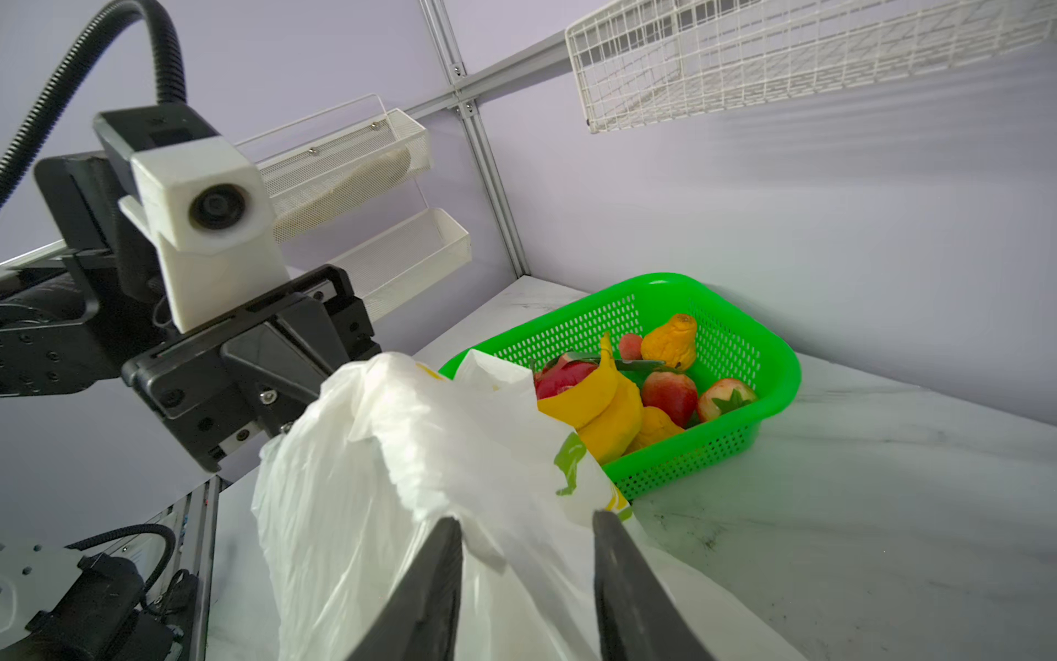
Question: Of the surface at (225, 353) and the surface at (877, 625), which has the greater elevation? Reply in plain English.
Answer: The one that's higher is the surface at (225, 353).

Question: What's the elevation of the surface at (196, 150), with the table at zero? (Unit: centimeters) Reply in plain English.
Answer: Measured up from the table, the surface at (196, 150) is at 38.6 cm.

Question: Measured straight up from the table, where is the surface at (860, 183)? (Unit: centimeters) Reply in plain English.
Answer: The surface at (860, 183) is 18.9 cm above the table.

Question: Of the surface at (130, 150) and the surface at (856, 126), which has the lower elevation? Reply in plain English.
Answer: The one that's lower is the surface at (856, 126).

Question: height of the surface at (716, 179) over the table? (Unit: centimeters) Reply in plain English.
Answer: The surface at (716, 179) is 19.6 cm above the table.

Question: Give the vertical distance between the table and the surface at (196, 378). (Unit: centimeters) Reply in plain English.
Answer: Relative to the table, the height of the surface at (196, 378) is 31.7 cm.

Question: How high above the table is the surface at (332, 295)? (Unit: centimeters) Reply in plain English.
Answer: Measured up from the table, the surface at (332, 295) is at 30.9 cm.

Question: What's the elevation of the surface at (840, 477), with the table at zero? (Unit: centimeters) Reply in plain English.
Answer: Relative to the table, the height of the surface at (840, 477) is 0.0 cm.

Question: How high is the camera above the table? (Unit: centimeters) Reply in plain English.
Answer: The camera is 36.9 cm above the table.

